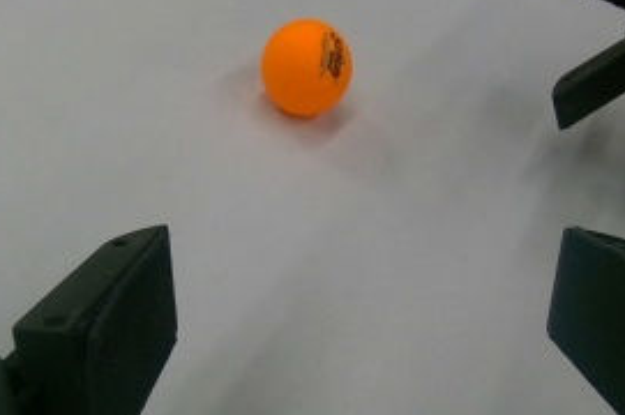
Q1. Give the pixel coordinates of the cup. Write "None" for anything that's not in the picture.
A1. None

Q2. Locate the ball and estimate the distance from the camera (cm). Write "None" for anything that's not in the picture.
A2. (307,68), 20.3 cm

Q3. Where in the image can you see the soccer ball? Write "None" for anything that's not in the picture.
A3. None

